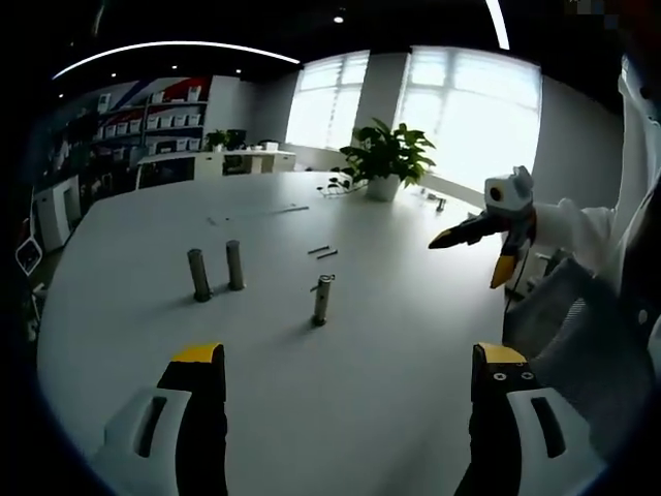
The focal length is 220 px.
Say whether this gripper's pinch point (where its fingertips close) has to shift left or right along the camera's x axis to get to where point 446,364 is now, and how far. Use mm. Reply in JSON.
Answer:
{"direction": "right", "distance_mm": 117}

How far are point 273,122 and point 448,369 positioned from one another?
510.7cm

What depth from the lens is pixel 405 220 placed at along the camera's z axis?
70.9 cm

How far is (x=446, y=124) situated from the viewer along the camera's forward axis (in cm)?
204.6

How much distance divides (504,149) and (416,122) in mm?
1126

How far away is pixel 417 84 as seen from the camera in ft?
6.774

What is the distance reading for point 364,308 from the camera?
28.4cm

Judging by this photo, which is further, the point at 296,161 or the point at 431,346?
the point at 296,161

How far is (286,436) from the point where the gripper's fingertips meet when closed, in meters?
0.098

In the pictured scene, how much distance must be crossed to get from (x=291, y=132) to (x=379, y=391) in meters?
4.522

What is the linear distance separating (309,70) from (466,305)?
4700 mm

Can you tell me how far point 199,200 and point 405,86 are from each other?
9.426 ft

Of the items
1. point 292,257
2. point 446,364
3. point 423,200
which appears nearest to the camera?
point 446,364

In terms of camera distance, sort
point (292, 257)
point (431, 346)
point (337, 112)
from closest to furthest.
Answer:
point (431, 346), point (292, 257), point (337, 112)

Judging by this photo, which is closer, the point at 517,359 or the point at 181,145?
the point at 517,359

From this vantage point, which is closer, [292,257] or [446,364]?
[446,364]

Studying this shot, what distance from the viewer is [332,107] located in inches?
121.01

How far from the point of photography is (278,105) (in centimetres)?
378.3

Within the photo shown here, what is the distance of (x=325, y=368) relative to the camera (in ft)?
0.632

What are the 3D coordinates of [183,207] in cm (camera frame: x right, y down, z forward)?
(-45.7, -13.0, 48.9)

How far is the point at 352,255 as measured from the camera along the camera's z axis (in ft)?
1.356

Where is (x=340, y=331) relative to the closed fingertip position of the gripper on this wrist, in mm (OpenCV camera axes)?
(-8, 32, 126)

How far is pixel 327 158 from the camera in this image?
3.359m

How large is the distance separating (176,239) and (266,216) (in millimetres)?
237

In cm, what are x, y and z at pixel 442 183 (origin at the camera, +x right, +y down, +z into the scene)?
(113.5, -80.1, 225.7)

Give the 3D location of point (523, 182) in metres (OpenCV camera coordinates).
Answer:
(0.260, -0.102, 0.226)

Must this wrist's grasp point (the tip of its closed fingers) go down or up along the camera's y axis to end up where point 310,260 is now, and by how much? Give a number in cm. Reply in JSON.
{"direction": "up", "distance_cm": 4.5}
